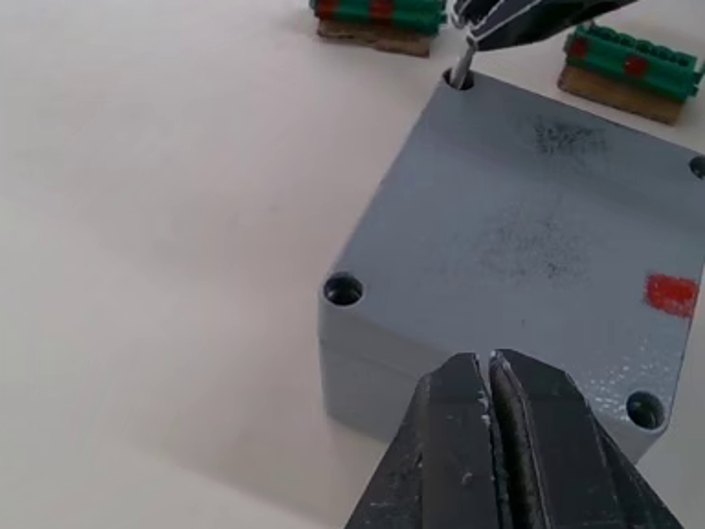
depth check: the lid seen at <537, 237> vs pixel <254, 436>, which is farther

Pixel <254, 436>.

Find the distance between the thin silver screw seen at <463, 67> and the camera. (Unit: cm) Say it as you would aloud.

Seventeen centimetres.

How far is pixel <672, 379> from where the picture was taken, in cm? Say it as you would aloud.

Thirteen centimetres.

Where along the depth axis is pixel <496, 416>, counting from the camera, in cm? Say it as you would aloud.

Eight centimetres.

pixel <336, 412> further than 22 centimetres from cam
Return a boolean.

False

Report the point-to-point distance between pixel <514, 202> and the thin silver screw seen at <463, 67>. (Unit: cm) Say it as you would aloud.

Four centimetres.

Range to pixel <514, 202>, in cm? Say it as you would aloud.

Fifteen centimetres.

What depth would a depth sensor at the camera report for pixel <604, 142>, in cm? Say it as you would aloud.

Sixteen centimetres.

